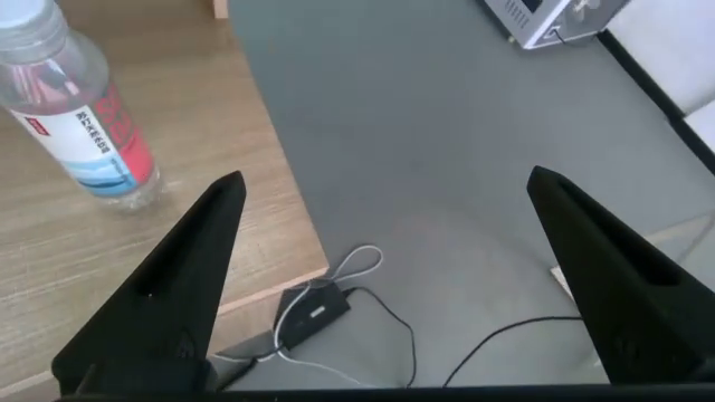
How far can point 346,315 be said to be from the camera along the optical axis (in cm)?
106.1

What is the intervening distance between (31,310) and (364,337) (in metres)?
0.885

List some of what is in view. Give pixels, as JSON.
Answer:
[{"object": "water bottle", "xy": [73, 112]}]

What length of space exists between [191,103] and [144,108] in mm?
43

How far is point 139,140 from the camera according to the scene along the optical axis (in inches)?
10.14

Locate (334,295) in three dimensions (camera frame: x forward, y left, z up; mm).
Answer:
(1050, 57, -277)

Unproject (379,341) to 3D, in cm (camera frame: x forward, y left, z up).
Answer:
(106.3, -7.2, -41.5)

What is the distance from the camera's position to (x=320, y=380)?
3.217ft

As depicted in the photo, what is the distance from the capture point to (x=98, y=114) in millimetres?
204

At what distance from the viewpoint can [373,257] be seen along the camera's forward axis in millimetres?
1152

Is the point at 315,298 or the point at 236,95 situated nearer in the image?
the point at 236,95

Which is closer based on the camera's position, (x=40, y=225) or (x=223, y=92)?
(x=40, y=225)

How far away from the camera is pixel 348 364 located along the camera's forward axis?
1.015m

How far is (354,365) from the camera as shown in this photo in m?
1.020

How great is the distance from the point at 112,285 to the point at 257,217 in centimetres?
12.8

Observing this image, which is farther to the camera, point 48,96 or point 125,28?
point 125,28

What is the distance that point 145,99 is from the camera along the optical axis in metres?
0.356

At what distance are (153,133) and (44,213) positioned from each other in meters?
0.109
